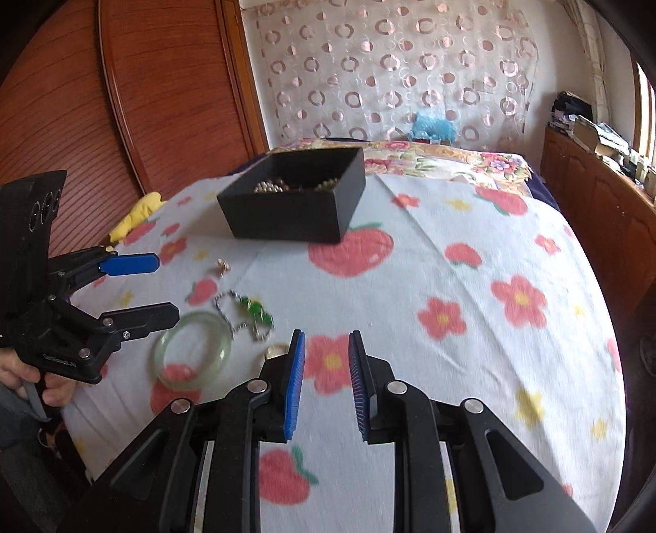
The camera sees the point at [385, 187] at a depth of 12.2in.
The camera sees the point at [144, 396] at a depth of 5.6in.
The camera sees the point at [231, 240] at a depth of 10.6in.
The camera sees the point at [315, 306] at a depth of 7.4in.
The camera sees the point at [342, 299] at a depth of 7.4in.
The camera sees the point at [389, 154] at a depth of 45.6in.
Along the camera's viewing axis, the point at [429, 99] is 58.5in out.
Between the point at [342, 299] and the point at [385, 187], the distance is 7.5in.
